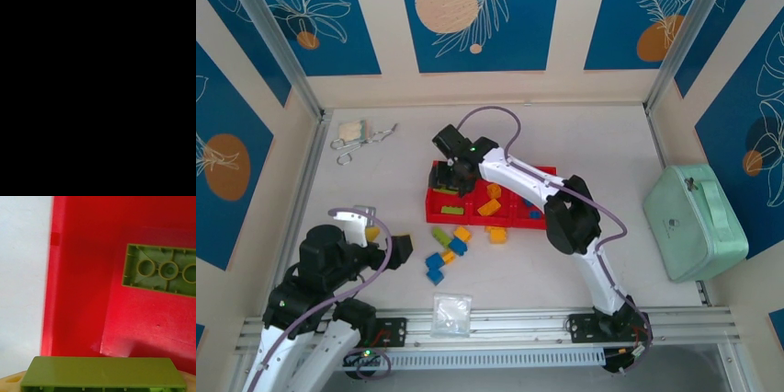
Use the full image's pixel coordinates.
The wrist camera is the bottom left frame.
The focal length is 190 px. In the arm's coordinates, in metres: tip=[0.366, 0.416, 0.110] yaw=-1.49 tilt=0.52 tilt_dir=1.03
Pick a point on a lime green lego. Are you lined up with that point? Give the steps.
Lime green lego: pixel (104, 390)
Where the gripper would land: (103, 381)
Error right in the picture ≈ 0.009 m
Error up in the picture ≈ 0.006 m (measured parallel to the ground, though from here the point appears below the landing spot)
Picture right, in the arm's axes = (cos(yaw), sin(yaw)) = (cos(-1.49), sin(-1.49)) = (0.081, -0.997)
Picture up, in the arm's axes = (-sin(yaw), cos(yaw)) = (0.997, 0.081)
Move = error right × picture right + error up × picture up = 0.009 × (0.081, -0.997) + 0.006 × (0.997, 0.081) = (0.007, -0.008) m
Target = tip + move = (0.366, 0.416) + (0.007, -0.008) = (0.373, 0.408) m
Distance to move = √(0.007² + (-0.008)²) = 0.011 m
Lined up (within 0.02 m)? 0.011 < 0.02, so yes
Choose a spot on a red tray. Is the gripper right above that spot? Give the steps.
Red tray: pixel (76, 293)
Where the gripper would land: (103, 381)
Error right in the picture ≈ -0.034 m
Error up in the picture ≈ 0.040 m
Picture right, in the arm's axes = (cos(yaw), sin(yaw)) = (cos(-1.49), sin(-1.49)) = (0.081, -0.997)
Picture up, in the arm's axes = (-sin(yaw), cos(yaw)) = (0.997, 0.081)
Move = error right × picture right + error up × picture up = -0.034 × (0.081, -0.997) + 0.040 × (0.997, 0.081) = (0.037, 0.037) m
Target = tip + move = (0.366, 0.416) + (0.037, 0.037) = (0.403, 0.453) m
Distance to move = √(0.037² + 0.037²) = 0.052 m
Lined up (within 0.02 m)? 0.052 ≥ 0.02, so no
